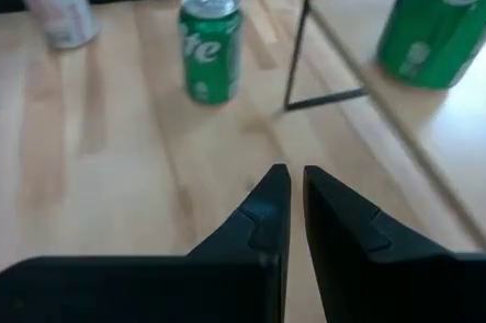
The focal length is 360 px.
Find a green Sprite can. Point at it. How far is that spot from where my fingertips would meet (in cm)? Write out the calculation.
Where the fingertips would meet: pixel (306, 185), depth ~ 10.9 cm
Green Sprite can: pixel (210, 12), depth ~ 34.3 cm
Forward = object depth - fingertip depth = 34.3 - 10.9 = 23.4 cm
Right of the fingertips ~ -7.0 cm
Down from the fingertips ~ -12.6 cm
Straight-line distance = sqrt(forward**2 + right**2 + down**2) = sqrt(23.4**2 + (-7.0)**2 + (-12.6)**2) = 27.5 cm
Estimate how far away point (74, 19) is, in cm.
43.9
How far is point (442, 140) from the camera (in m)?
0.234
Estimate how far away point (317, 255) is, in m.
0.089
